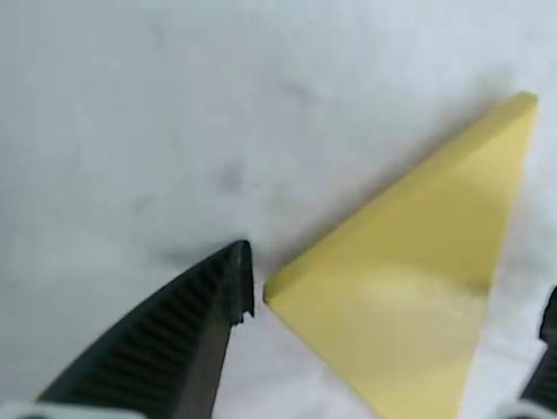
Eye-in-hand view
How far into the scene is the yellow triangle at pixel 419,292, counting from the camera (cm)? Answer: About 13.4cm
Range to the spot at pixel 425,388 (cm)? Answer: About 14.8cm
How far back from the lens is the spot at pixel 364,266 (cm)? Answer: About 12.9cm
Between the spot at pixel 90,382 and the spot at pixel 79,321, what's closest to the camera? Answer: The spot at pixel 90,382
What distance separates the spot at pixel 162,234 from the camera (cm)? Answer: About 13.3cm
